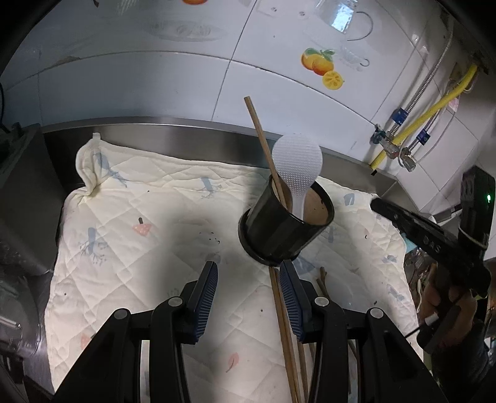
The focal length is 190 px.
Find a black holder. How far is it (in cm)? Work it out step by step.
Location: (271, 234)
Edges: (260, 196), (308, 243)
Size in pixels = √((308 − 260)² + (243 − 196)²) = 67 px
Physical size ≈ 9.1 cm
Depth = focal length × physical size / size in pixels = 190 × 9.1 / 67 = 25.8 cm
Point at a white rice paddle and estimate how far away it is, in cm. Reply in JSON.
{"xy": [297, 156], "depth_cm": 25.5}
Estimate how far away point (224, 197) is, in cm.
34.1
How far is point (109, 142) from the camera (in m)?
0.22
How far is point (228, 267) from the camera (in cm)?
26.5
